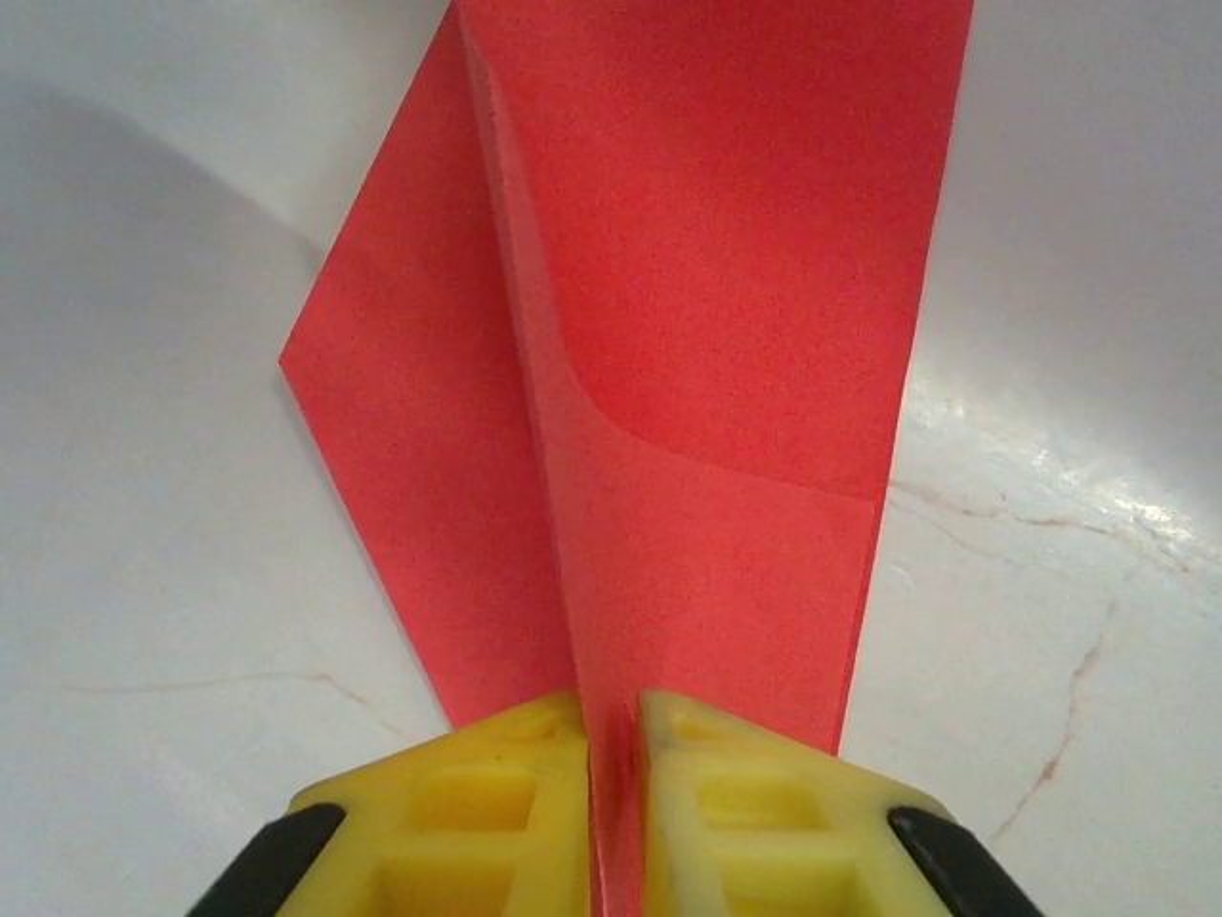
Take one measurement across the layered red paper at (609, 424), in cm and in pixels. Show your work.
Actual size ≈ 10.1 cm
Edge pixels: (283, 366), (886, 474)
Size in the image = sqrt((886 - 283)^2 + (474 - 366)^2) = 613 px
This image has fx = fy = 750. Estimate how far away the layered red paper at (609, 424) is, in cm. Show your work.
Distance from the camera = focal length * actual size / size in the image = 750 * 10.1 / 613 = 12.4 cm
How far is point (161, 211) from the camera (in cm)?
14.0
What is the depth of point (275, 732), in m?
0.110
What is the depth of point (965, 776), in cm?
10.1
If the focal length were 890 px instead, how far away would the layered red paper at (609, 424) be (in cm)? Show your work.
Distance from the camera = focal length * actual size / size in the image = 890 * 10.1 / 613 = 14.7 cm
